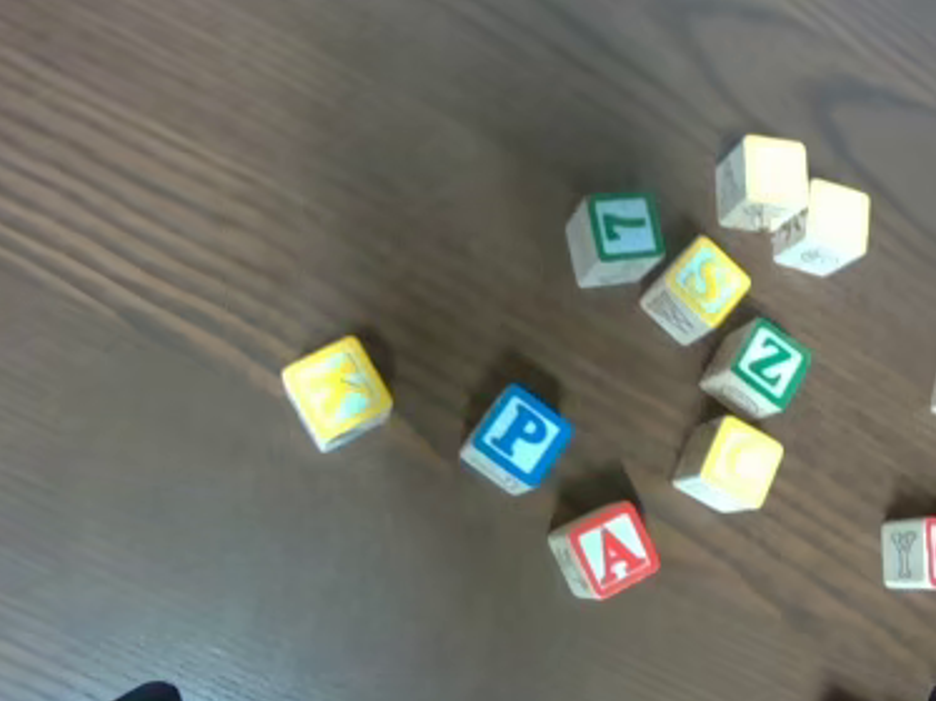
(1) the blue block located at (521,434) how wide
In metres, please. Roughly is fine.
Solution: 0.03 metres
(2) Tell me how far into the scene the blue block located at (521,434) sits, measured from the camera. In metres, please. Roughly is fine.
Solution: 0.31 metres
